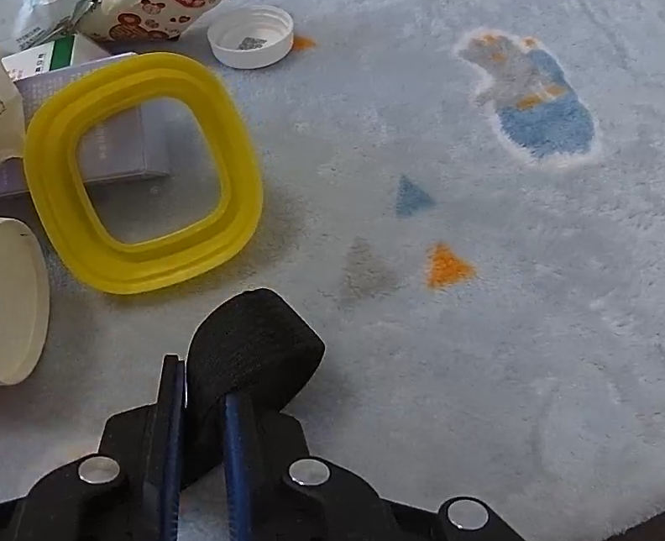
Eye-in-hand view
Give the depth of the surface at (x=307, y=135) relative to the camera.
19.7 cm.
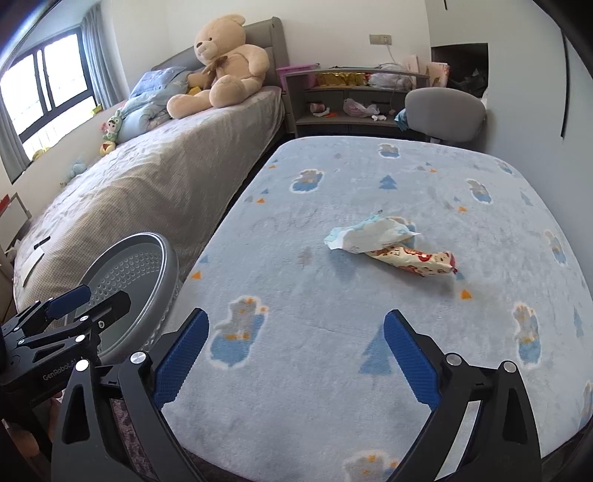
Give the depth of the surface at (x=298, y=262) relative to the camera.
28.1 cm.
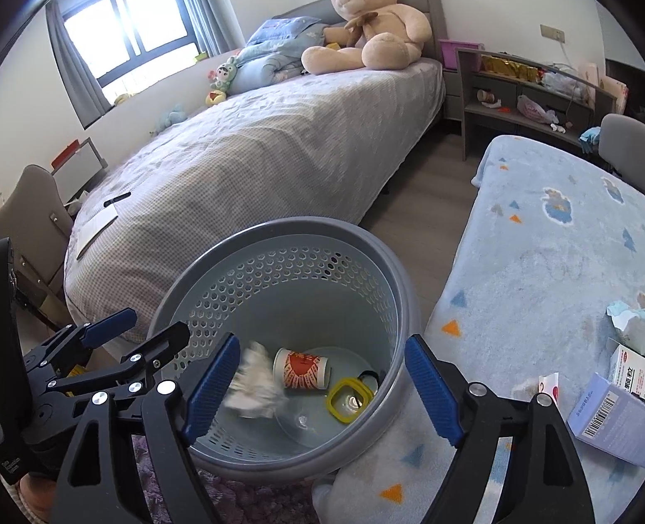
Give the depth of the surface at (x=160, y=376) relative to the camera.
19.4 cm.
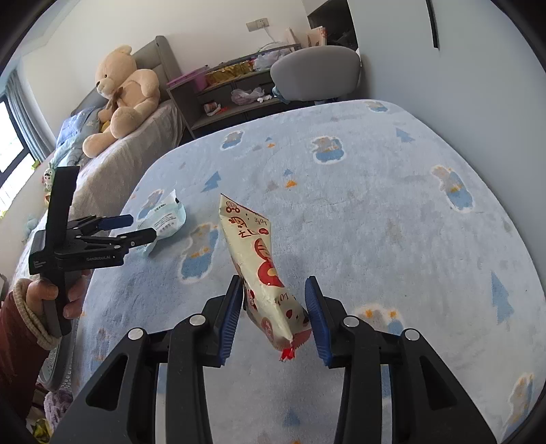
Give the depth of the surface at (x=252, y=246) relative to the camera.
11.4 cm.
